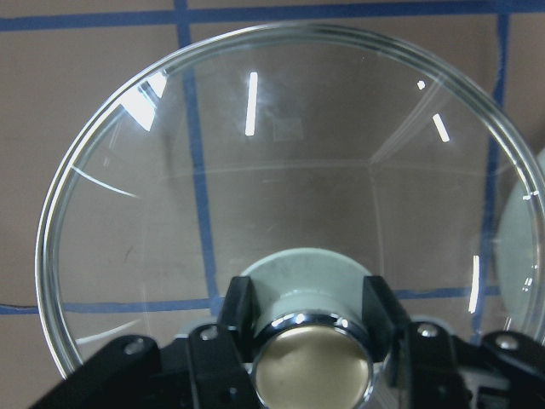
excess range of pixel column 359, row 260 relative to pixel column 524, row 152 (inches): 6.0
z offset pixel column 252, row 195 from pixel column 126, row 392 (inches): 8.7
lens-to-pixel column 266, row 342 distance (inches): 4.9
